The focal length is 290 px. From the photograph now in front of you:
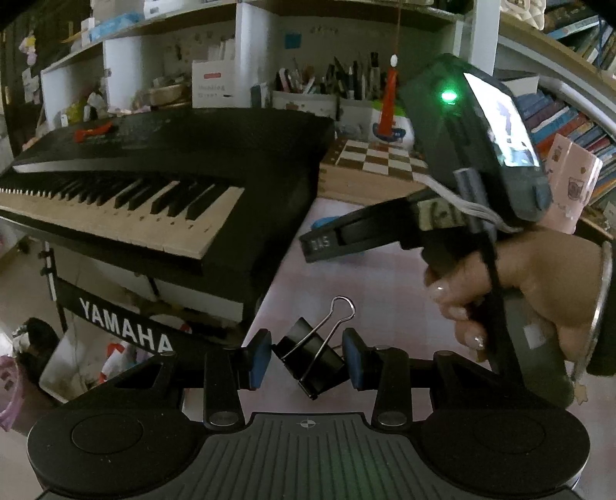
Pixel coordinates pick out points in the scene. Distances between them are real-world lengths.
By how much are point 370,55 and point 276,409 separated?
2.339ft

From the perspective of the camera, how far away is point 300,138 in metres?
0.371

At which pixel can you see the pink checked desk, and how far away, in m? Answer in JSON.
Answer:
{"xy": [385, 292], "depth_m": 0.235}

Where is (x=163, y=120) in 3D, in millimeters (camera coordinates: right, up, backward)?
(-269, 266, -432)

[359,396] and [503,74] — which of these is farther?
[503,74]

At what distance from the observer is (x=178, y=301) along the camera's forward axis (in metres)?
0.959

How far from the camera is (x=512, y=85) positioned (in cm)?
32.1

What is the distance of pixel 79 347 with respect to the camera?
2.503ft

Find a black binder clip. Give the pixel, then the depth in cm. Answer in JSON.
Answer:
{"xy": [313, 356], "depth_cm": 13.4}

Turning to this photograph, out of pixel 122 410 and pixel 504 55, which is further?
pixel 504 55

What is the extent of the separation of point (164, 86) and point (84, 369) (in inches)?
38.54

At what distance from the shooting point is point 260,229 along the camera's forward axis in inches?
10.34

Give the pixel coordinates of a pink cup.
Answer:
(574,185)

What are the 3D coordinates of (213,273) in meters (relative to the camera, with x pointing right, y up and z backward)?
(-0.083, -0.008, -0.238)

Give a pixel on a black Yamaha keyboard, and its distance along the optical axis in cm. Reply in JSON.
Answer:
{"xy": [162, 185], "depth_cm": 33.1}

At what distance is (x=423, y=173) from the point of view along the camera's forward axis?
33.1 cm

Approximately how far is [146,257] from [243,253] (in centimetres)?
10.6

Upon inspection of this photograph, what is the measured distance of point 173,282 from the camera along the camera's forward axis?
0.854ft

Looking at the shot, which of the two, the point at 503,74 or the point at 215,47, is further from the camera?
the point at 215,47

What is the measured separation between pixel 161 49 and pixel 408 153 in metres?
0.791

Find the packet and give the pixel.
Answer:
(323, 223)

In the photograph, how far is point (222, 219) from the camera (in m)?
0.276
